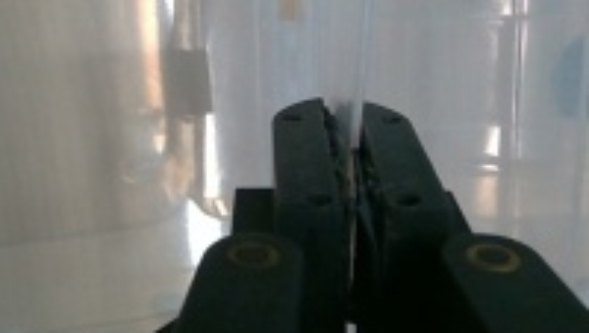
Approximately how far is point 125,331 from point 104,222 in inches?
2.10

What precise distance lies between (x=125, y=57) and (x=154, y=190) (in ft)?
0.20

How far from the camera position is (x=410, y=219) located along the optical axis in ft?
0.26

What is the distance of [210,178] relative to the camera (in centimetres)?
29.3

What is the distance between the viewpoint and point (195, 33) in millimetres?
274

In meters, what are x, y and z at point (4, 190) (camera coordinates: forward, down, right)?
(0.264, 0.010, -0.120)

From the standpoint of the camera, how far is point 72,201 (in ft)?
0.90

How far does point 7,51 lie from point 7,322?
0.12m

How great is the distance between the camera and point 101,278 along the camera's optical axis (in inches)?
11.35

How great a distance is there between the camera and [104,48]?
10.36 inches

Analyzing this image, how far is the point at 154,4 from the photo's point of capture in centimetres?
26.6

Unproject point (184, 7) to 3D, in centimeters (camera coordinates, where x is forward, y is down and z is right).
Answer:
(27.0, -6.8, -4.7)

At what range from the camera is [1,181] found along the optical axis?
0.862 feet

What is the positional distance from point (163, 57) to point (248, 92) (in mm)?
41

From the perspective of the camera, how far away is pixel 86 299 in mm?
288

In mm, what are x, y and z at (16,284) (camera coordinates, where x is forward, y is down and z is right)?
(276, 50, -119)
